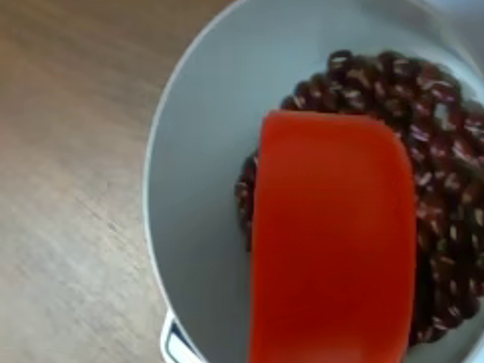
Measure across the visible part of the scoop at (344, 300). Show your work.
Real size: about 2.6 cm
Edge pixels: (250, 294), (412, 305)
Size in the image = sqrt((412 - 250)^2 + (305 - 294)^2) = 162 px
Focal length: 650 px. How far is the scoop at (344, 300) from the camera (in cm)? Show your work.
Distance = focal length * real size / size in the image = 650 * 2.6 / 162 = 10.4 cm
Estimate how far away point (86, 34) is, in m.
0.351
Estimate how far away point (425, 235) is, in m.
0.192
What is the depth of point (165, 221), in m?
0.211
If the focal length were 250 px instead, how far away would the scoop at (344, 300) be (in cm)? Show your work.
Distance = focal length * real size / size in the image = 250 * 2.6 / 162 = 4.0 cm
